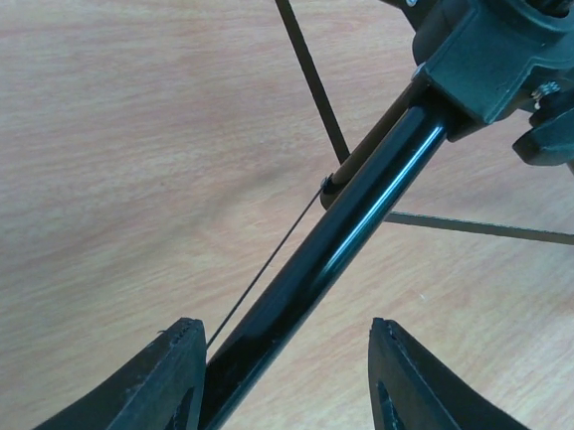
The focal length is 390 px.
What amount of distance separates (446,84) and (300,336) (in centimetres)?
15.6

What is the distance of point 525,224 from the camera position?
299 millimetres

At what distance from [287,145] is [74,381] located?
0.580ft

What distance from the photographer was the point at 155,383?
6.8 centimetres

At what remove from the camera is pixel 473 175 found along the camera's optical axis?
11.91 inches

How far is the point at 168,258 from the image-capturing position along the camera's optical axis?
0.685 feet

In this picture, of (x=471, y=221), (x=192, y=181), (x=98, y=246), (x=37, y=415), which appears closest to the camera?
(x=37, y=415)

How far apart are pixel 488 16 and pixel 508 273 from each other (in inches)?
8.66

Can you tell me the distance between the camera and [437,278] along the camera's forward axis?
0.255 metres

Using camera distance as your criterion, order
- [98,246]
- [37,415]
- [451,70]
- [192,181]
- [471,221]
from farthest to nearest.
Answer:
[471,221], [192,181], [98,246], [37,415], [451,70]

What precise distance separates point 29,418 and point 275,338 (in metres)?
0.138

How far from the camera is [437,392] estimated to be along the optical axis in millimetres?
62

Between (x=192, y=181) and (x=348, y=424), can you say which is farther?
(x=192, y=181)

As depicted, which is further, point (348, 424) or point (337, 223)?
point (348, 424)

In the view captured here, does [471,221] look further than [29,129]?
Yes

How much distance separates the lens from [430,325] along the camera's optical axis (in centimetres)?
24.1

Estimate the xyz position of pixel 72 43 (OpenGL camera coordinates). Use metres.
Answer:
(-0.136, 0.109, -0.241)

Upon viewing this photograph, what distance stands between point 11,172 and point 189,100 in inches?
4.27

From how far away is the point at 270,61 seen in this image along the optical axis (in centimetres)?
28.5

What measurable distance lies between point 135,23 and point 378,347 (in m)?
0.268

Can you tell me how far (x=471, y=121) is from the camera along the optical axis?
103mm

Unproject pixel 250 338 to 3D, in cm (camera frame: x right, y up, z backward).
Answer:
(-0.9, -3.1, -9.7)

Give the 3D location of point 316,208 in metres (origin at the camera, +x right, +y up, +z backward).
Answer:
(0.019, 0.005, -0.249)
